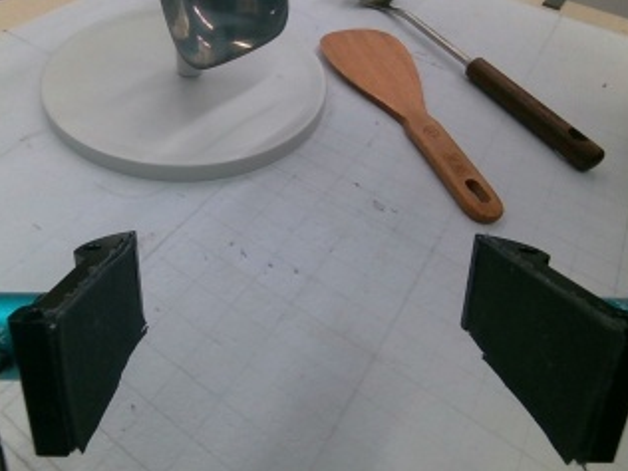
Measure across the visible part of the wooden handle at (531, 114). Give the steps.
True size: about 12.4 cm
Endpoints: (468, 66), (596, 164)
Size in the image = sqrt((596 - 468)^2 + (164 - 66)^2) = 161 px
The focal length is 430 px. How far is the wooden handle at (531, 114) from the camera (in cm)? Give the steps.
Distance from the camera = focal length * true size / size in the image = 430 * 12.4 / 161 = 33.1 cm
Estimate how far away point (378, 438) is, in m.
0.184
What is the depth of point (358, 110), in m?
0.326
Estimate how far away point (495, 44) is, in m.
0.405
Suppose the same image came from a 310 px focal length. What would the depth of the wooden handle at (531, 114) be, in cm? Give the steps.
Distance from the camera = focal length * true size / size in the image = 310 * 12.4 / 161 = 23.9 cm
